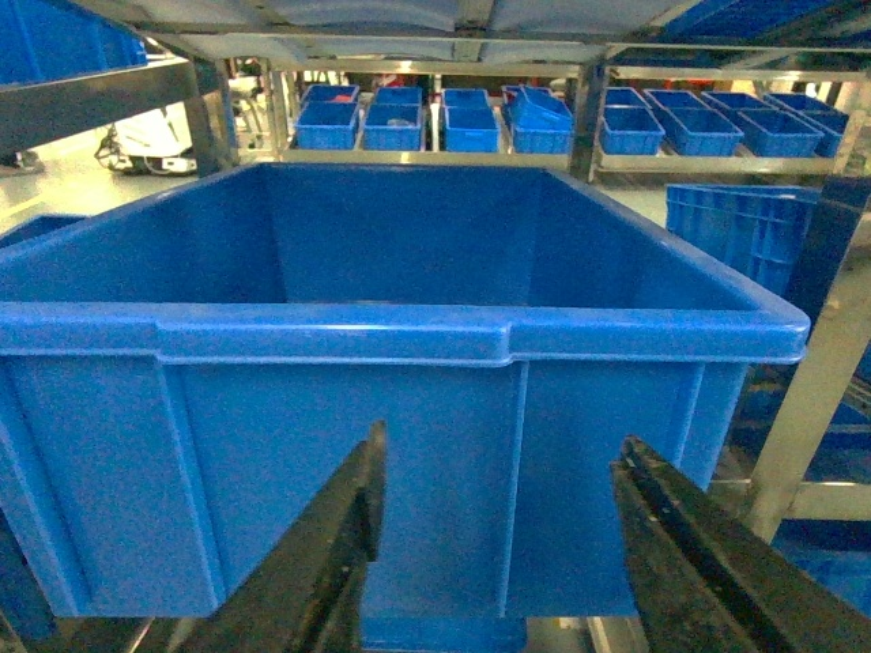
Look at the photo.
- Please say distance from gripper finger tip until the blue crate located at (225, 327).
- about 12.1 centimeters
